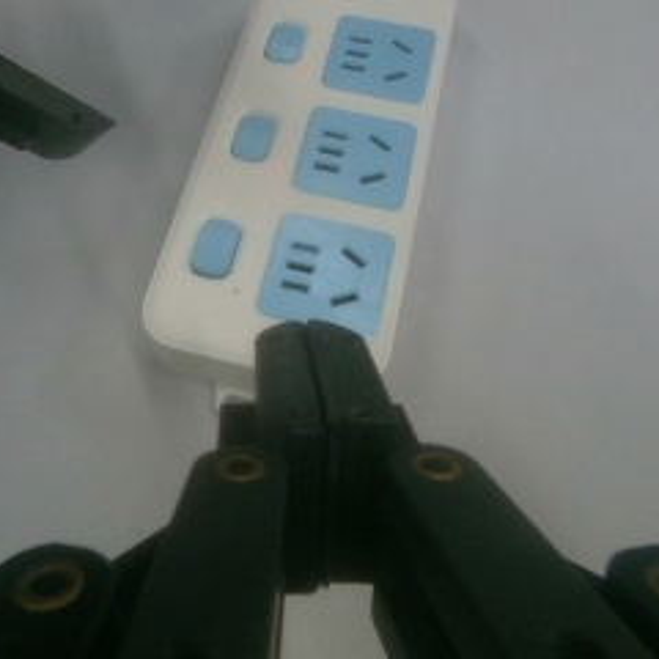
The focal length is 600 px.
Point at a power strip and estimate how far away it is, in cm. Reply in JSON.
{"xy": [317, 166], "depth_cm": 18.4}
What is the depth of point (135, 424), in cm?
18.5
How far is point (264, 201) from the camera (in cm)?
18.0
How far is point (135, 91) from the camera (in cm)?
23.3
